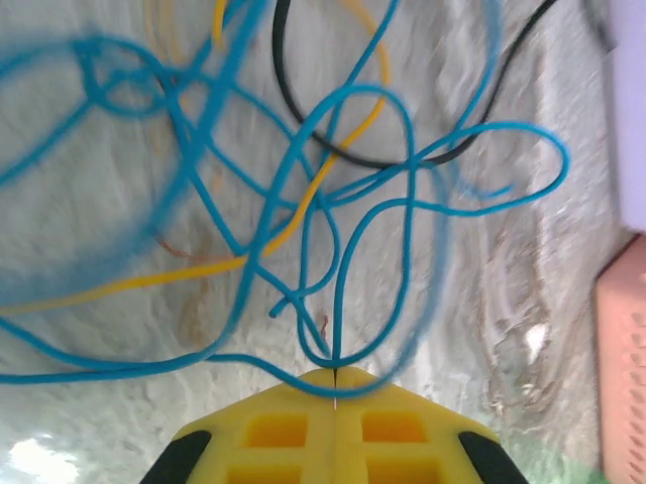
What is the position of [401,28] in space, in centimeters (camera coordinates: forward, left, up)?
(11.0, -2.1, 6.0)

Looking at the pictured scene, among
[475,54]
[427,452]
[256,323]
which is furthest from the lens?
[475,54]

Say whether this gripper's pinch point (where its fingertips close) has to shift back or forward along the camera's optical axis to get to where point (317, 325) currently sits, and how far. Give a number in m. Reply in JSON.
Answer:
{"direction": "forward", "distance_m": 0.026}

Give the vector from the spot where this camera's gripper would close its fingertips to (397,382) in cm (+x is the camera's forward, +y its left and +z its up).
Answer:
(5.1, -2.4, -1.6)

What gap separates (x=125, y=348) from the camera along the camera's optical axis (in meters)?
0.090

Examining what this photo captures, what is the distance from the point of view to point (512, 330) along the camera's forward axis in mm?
179

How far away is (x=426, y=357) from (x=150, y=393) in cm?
9.7

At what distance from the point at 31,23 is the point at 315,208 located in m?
0.069

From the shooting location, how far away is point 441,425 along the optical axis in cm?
6.5

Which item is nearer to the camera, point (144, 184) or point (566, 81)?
point (144, 184)

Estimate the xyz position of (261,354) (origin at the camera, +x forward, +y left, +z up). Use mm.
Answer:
(111, 18, -31)

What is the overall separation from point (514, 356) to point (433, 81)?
0.134m

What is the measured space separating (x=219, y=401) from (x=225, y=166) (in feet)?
0.206

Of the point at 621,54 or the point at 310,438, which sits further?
the point at 621,54

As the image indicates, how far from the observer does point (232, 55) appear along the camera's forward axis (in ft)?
0.288

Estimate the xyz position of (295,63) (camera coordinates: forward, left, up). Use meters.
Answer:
(0.096, 0.008, 0.044)

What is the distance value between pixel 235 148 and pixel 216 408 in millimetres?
69

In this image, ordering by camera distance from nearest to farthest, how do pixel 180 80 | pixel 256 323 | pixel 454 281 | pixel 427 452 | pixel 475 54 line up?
pixel 427 452
pixel 180 80
pixel 256 323
pixel 475 54
pixel 454 281

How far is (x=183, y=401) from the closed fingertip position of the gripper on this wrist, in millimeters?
40

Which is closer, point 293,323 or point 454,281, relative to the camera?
point 293,323

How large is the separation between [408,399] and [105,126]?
0.261ft

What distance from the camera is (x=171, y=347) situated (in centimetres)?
9.6

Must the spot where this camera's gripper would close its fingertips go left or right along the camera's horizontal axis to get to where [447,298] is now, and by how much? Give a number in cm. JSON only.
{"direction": "right", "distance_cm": 4.4}

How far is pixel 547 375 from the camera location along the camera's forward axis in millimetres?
209

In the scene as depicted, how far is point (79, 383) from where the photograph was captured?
3.41 inches

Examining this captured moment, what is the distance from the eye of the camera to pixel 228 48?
8.7 cm

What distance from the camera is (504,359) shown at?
18.1 centimetres
